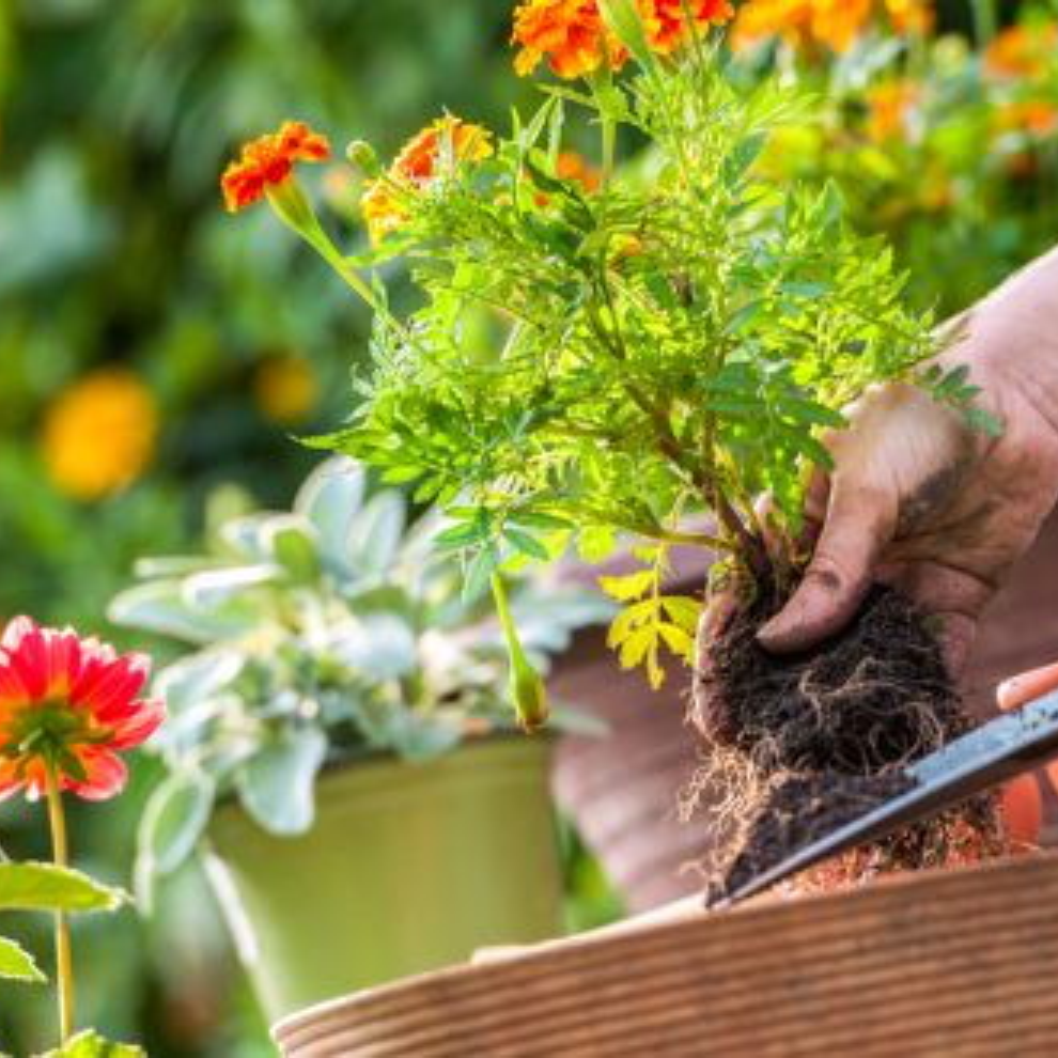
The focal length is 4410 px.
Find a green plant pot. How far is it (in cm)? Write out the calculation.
Location: (392, 873)
Opposite edges: (229, 928), (553, 815)
Size in pixels = √((553 - 229)² + (928 - 815)²) = 343 px
Actual size ≈ 17.1 cm
Depth = focal length × actual size / size in pixels = 4410 × 17.1 / 343 = 219.9 cm
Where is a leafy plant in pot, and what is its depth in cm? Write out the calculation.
Location: (347, 742)
Opposite edges: (302, 485), (405, 973)
Size in pixels = √((405 - 302)² + (973 - 485)²) = 499 px
Actual size ≈ 25.0 cm
Depth = focal length × actual size / size in pixels = 4410 × 25.0 / 499 = 220.9 cm
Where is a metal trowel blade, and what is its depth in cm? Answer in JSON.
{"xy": [957, 774], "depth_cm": 129.1}
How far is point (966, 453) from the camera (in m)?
1.483
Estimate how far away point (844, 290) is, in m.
1.412
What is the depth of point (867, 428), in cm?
144.9
